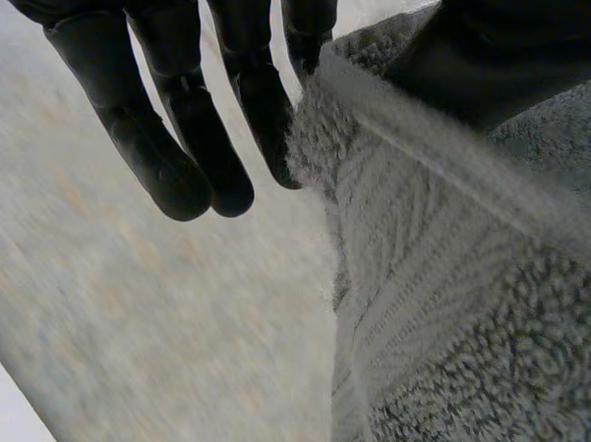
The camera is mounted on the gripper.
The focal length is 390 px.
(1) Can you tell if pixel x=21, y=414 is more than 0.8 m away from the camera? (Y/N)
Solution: N
